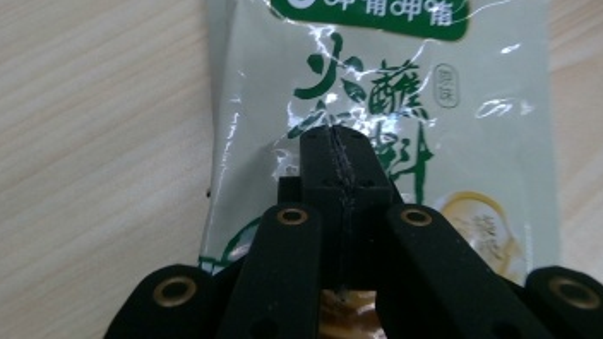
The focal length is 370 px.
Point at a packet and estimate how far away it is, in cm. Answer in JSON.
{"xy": [379, 36], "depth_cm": 13.4}
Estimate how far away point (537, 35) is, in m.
0.138
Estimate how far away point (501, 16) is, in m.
0.138
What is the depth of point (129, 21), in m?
0.154
